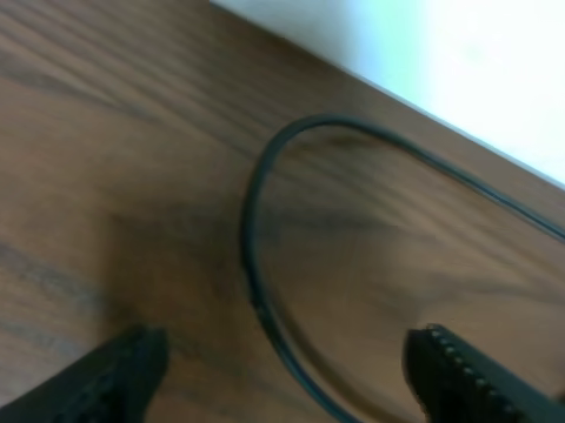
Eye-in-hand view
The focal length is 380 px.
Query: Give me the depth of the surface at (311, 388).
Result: ~5.9 inches.
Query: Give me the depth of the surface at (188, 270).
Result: ~5.7 inches.
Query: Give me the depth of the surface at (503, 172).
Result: ~8.2 inches.
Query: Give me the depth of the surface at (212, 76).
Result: ~6.5 inches.
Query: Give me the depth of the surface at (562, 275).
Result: ~8.1 inches.
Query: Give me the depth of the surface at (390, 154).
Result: ~7.4 inches.
